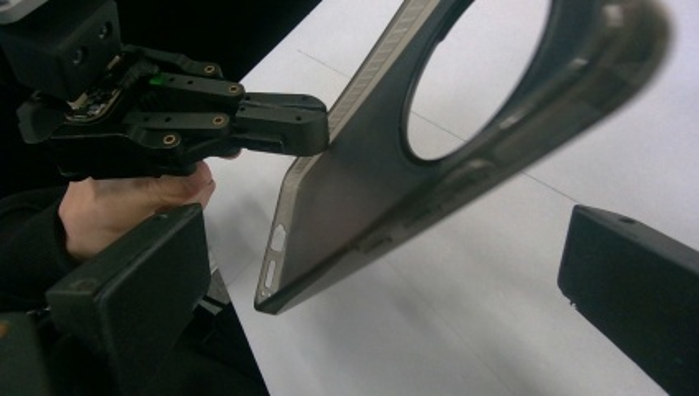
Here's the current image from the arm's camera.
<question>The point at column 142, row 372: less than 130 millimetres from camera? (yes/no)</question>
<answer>Yes.</answer>
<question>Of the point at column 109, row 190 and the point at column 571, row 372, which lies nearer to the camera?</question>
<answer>The point at column 571, row 372.</answer>
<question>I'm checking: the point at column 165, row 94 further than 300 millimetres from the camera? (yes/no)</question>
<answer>No.</answer>
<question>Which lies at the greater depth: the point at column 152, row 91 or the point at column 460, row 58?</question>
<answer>The point at column 460, row 58.</answer>
